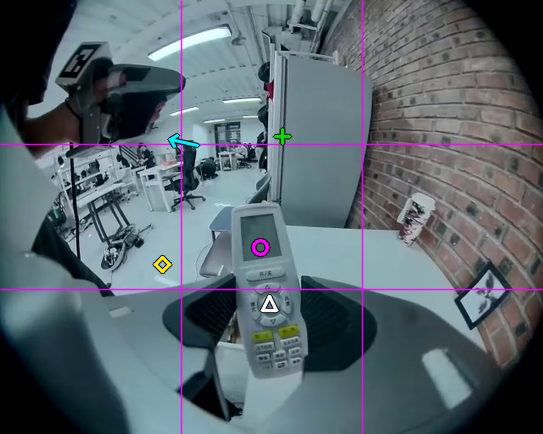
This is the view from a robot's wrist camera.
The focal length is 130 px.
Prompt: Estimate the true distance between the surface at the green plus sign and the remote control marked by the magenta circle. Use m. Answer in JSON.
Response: {"result_m": 0.653}

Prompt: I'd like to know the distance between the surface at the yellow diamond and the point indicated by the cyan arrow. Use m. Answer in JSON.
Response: {"result_m": 5.205}

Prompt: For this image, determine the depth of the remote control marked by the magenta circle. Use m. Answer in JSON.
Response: {"result_m": 0.101}

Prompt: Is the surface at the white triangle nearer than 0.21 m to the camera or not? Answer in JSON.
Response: {"result": true}

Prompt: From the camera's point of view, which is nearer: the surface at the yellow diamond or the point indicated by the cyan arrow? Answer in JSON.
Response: {"result": "surface at the yellow diamond"}

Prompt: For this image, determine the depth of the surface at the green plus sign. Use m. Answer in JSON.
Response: {"result_m": 0.595}

